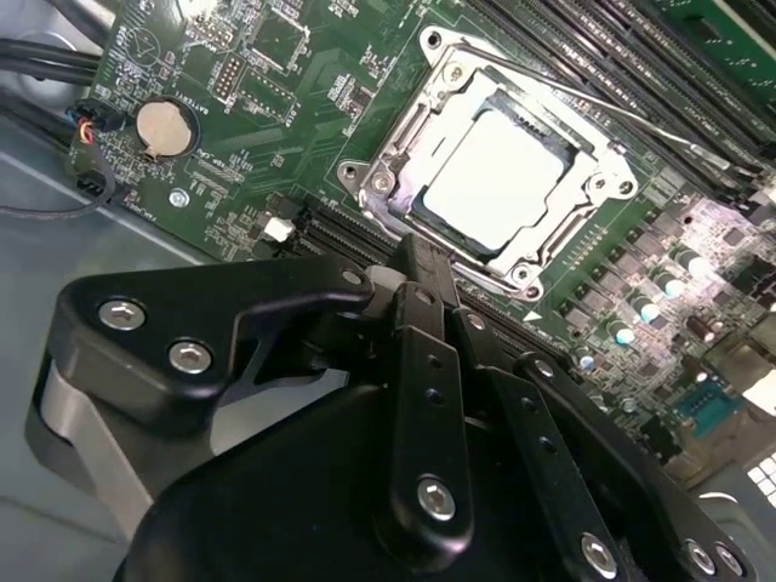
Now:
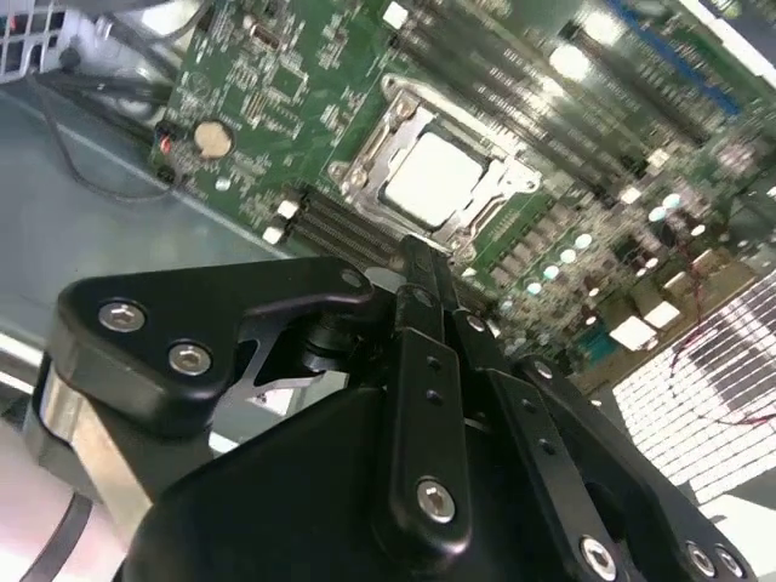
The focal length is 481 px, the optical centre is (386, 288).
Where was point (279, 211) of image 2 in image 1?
[265, 233]
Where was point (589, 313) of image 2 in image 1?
[696, 366]
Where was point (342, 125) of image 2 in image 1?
[360, 105]
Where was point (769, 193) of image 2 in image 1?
out of view
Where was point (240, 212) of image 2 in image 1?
[206, 239]
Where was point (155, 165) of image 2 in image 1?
[76, 171]
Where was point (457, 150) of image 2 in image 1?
[529, 138]
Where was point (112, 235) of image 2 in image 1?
[0, 276]
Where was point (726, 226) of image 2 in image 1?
out of view
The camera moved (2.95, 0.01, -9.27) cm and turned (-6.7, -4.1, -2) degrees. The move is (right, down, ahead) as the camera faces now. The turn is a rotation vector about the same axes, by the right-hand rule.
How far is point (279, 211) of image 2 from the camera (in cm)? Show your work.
In image 1: (265, 233)
Lens distortion: small
Without the rotation = (265, 233) rotated by (6.7, 4.1, 2) degrees = (302, 173)
Parallax in y = 173 - 211 = -38 px
Pixels from centre = 173 - 288 = -115 px
Depth = (focal length * move down - pixels from centre * move ahead) / parallax = (481 * 0.01 - (-115) * (-9.27)) / (-38) = (4.81 - 1066.05) / (-38) = -1061.24 / (-38) = 27.9 cm
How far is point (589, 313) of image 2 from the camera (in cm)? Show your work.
In image 1: (696, 366)
Lens distortion: small
Without the rotation = (696, 366) rotated by (6.7, 4.1, 2) degrees = (740, 323)
Parallax in x = 740 - 589 = 151 px
Pixels from centre = 740 - 386 = 354 px
Depth = (focal length * move right - pixels from centre * move ahead) / parallax = (481 * 2.95 - 354 * (-9.27)) / 151 = (1418.95 - (-3281.58)) / 151 = 4700.53 / 151 = 31.1 cm
